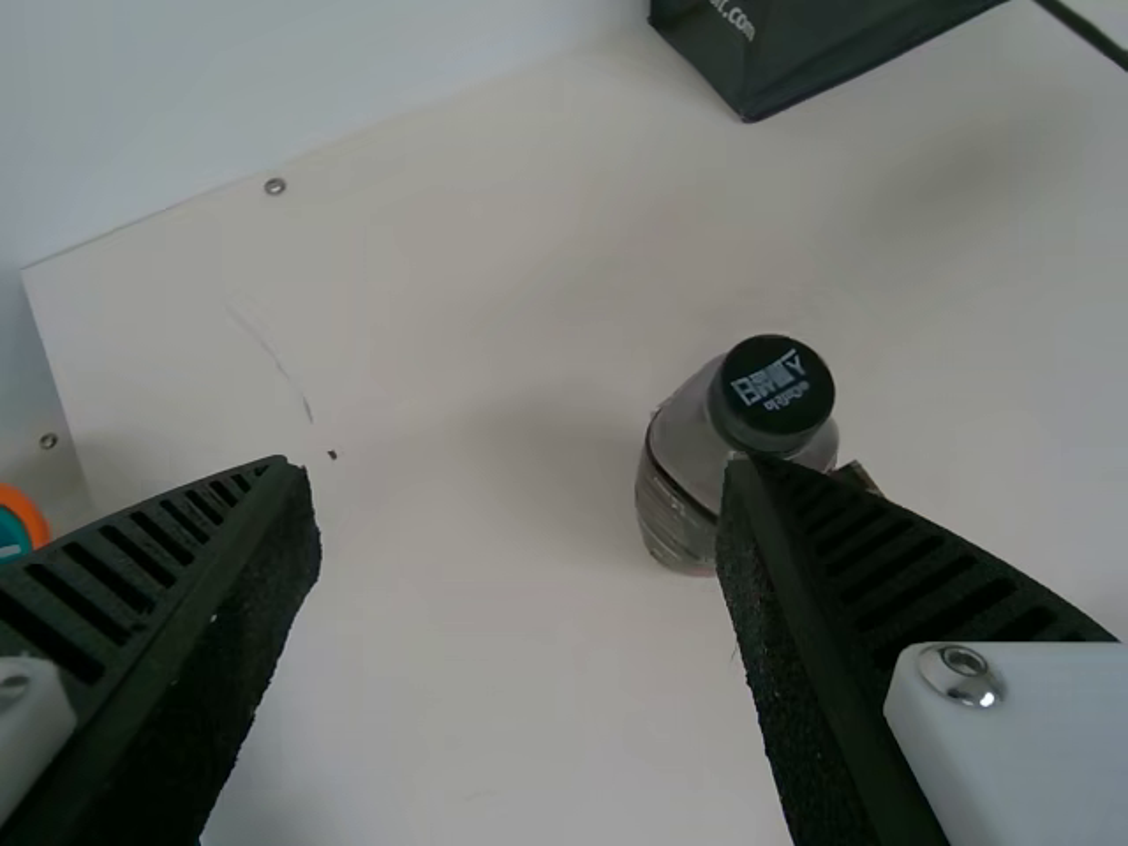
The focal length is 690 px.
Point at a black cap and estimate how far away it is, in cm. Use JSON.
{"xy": [772, 386], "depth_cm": 22.6}
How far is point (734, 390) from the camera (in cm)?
22.5
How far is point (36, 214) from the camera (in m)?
0.42
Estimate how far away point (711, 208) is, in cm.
46.4
